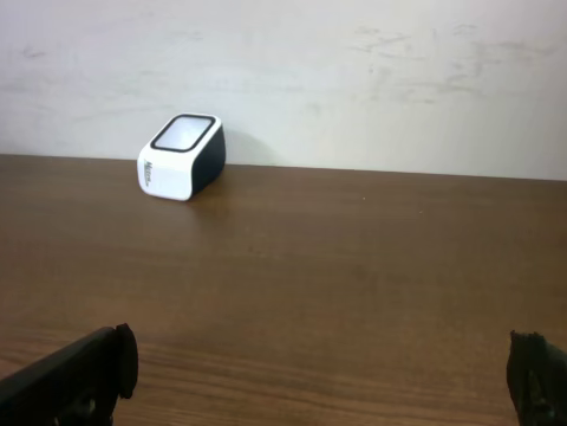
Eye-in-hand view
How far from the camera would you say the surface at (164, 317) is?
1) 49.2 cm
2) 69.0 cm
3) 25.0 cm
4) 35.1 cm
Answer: 4
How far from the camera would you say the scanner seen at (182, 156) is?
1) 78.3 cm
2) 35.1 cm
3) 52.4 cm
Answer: 3
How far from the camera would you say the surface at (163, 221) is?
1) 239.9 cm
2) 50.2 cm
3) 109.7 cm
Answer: 2
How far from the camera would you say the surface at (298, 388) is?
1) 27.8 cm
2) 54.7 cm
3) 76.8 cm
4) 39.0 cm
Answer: 1
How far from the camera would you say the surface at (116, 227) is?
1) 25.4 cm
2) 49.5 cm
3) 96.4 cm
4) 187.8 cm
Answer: 2
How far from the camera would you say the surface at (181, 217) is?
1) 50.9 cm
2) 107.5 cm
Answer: 1
